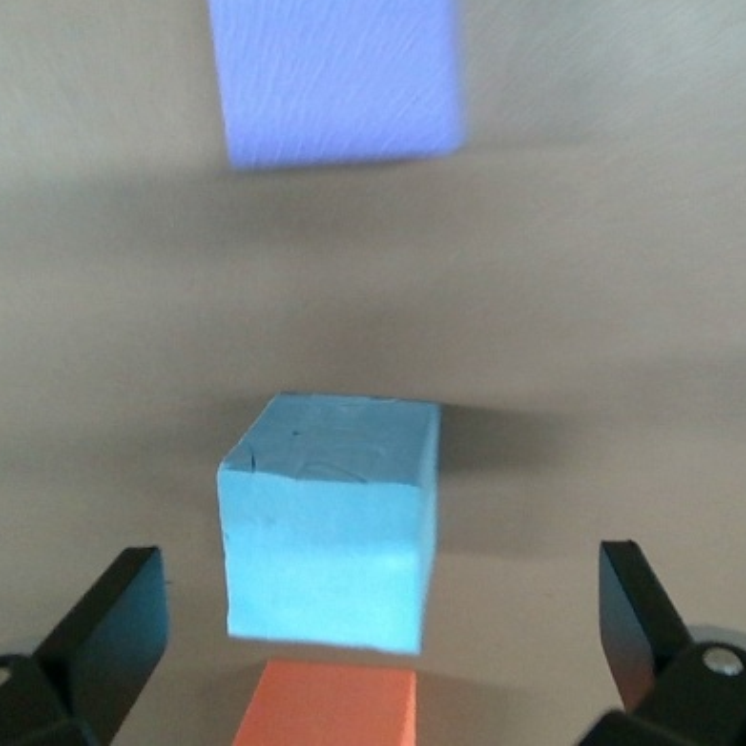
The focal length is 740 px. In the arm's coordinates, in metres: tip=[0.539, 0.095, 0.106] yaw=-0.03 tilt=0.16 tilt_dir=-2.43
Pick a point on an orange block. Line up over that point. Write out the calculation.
Orange block: pixel (323, 708)
Spot straight below the gripper: (414, 456)
Gap right in the picture ≈ -0.044 m
Gap up in the picture ≈ -0.128 m
Picture right, in the arm's axes = (cos(yaw), sin(yaw)) = (cos(-0.03), sin(-0.03)) = (1.000, -0.030)
Picture up, in the arm's axes = (-sin(yaw), cos(yaw)) = (0.030, 1.000)
Move = gap right × picture right + gap up × picture up = -0.044 × (1.000, -0.030) + (-0.128) × (0.030, 1.000) = (-0.048, -0.127) m
Target = tip + move = (0.539, 0.095) + (-0.048, -0.127) = (0.491, -0.032) m
Length of the move = √((-0.048)² + (-0.127)²) = 0.136 m
Lined up before moving (within 0.02 m)? 0.136 ≥ 0.02, so no
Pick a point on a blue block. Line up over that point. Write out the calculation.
Blue block: pixel (331, 529)
Spot straight below the gripper: (414, 456)
Gap right in the picture ≈ -0.022 m
Gap up in the picture ≈ -0.018 m
Picture right, in the arm's axes = (cos(yaw), sin(yaw)) = (cos(-0.03), sin(-0.03)) = (1.000, -0.030)
Picture up, in the arm's axes = (-sin(yaw), cos(yaw)) = (0.030, 1.000)
Move = gap right × picture right + gap up × picture up = -0.022 × (1.000, -0.030) + (-0.018) × (0.030, 1.000) = (-0.023, -0.017) m
Target = tip + move = (0.539, 0.095) + (-0.023, -0.017) = (0.516, 0.078) m
Length of the move = √((-0.023)² + (-0.017)²) = 0.029 m
Lined up before moving (within 0.02 m)? 0.029 ≥ 0.02, so no
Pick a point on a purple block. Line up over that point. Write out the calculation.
Purple block: pixel (331, 29)
Spot straight below the gripper: (414, 456)
Gap right in the picture ≈ -0.017 m
Gap up in the picture ≈ 0.117 m
Picture right, in the arm's axes = (cos(yaw), sin(yaw)) = (cos(-0.03), sin(-0.03)) = (1.000, -0.030)
Picture up, in the arm's axes = (-sin(yaw), cos(yaw)) = (0.030, 1.000)
Move = gap right × picture right + gap up × picture up = -0.017 × (1.000, -0.030) + 0.117 × (0.030, 1.000) = (-0.013, 0.118) m
Target = tip + move = (0.539, 0.095) + (-0.013, 0.118) = (0.526, 0.213) m
Length of the move = √((-0.013)² + 0.118²) = 0.119 m
Lined up before moving (within 0.02 m)? 0.119 ≥ 0.02, so no
